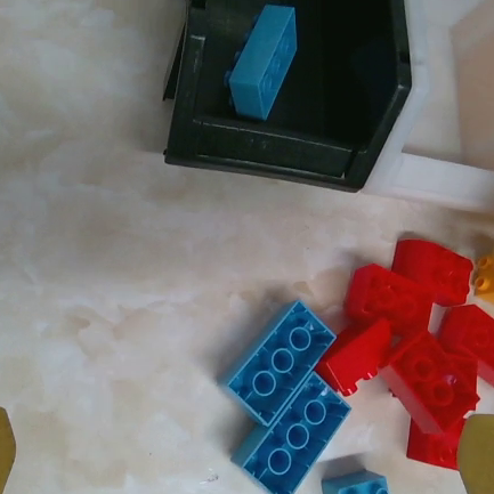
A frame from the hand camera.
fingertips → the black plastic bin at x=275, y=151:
19 cm
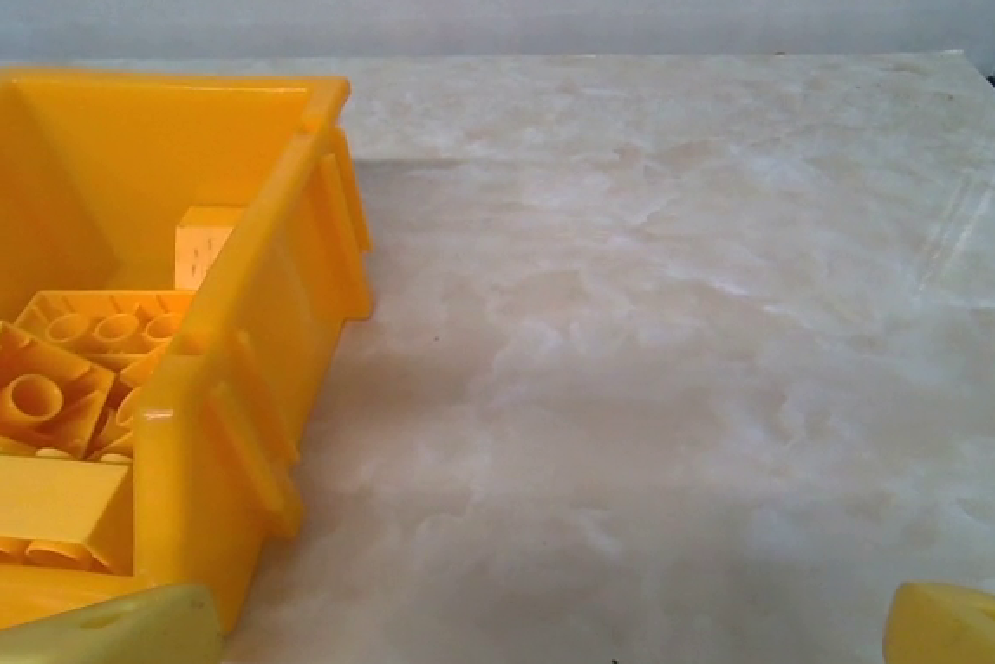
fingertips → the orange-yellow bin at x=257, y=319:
11 cm
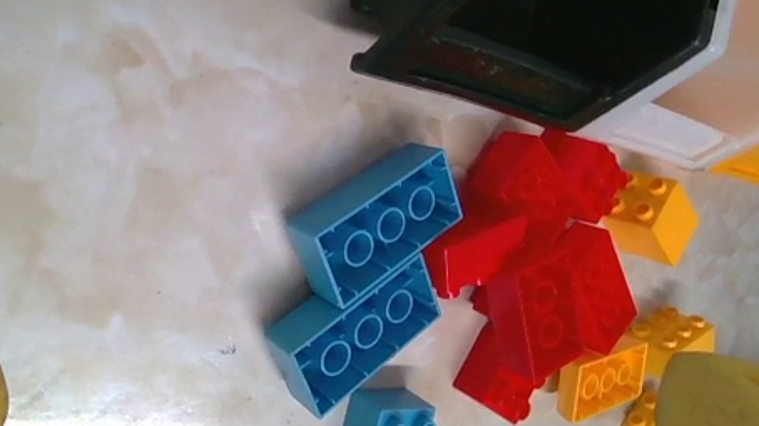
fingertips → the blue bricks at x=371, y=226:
15 cm
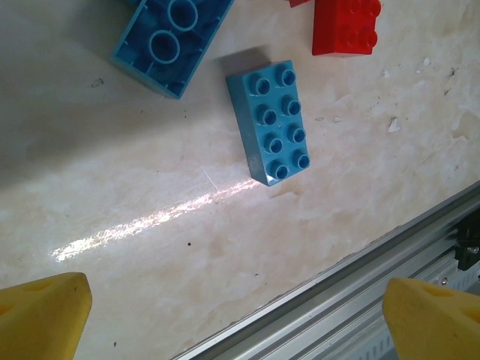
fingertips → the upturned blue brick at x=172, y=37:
10 cm
